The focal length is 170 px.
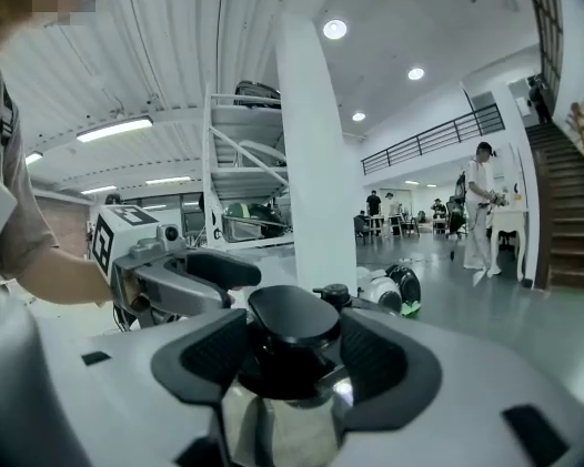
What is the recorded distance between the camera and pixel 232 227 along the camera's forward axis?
92.3 centimetres

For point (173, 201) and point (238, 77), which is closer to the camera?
point (238, 77)

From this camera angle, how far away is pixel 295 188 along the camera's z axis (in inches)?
32.71

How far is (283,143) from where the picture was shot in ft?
4.519

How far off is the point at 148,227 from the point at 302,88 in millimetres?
980

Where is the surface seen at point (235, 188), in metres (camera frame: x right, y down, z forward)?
(-0.444, -0.359, 1.256)

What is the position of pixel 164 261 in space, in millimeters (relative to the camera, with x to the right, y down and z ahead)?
(-132, 30, 149)

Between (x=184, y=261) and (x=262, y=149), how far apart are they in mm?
1013

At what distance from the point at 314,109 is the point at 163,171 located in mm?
4784

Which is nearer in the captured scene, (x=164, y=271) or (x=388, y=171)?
(x=164, y=271)

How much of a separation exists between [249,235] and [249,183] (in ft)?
1.501

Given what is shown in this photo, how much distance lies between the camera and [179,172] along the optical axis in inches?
151.28

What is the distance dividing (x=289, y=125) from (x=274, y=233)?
2.086 feet

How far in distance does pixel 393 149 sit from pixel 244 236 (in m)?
7.043

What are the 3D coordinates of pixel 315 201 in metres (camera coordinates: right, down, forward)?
(0.111, -0.149, 0.760)

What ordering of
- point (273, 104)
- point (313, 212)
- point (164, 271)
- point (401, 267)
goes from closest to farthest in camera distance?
1. point (164, 271)
2. point (313, 212)
3. point (273, 104)
4. point (401, 267)

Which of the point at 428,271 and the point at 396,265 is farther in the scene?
the point at 428,271

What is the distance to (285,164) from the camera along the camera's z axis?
3.570 feet

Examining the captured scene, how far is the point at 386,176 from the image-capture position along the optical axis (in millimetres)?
5946

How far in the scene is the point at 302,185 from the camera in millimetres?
775

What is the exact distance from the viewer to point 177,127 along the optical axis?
220.8 cm

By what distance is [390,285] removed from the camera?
923 mm

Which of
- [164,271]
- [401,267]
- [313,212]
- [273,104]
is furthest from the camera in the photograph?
[401,267]
